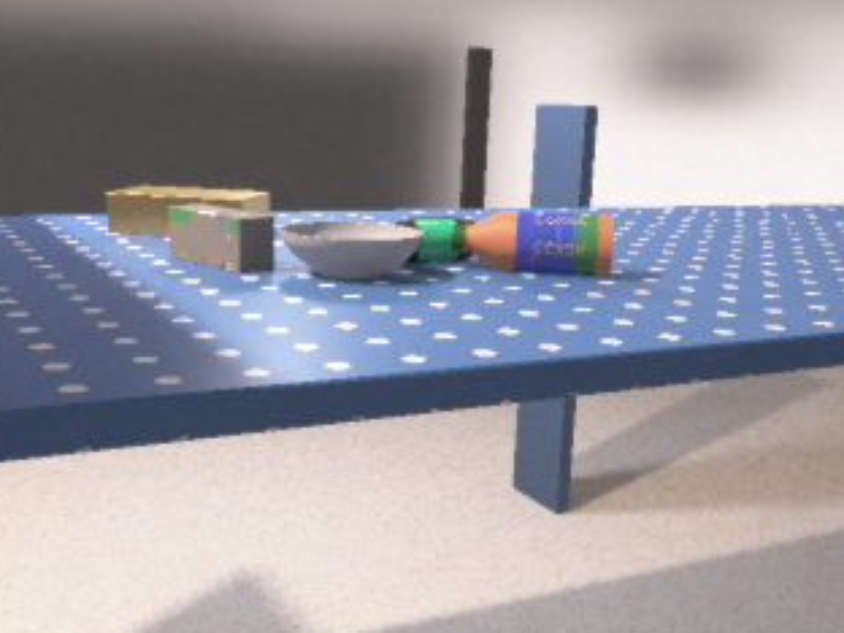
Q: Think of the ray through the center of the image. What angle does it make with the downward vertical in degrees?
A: 79
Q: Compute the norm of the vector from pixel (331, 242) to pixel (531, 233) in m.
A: 0.222
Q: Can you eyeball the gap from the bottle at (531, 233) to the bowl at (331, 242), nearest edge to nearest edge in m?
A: 0.045
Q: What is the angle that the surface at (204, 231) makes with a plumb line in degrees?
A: 0
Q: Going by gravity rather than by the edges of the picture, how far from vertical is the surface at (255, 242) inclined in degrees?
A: 0
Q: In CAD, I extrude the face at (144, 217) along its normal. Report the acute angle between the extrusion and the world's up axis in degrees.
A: 90
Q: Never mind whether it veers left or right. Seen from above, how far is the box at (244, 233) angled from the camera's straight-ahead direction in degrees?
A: 46
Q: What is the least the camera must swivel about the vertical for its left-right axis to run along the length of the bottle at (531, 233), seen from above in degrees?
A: 6
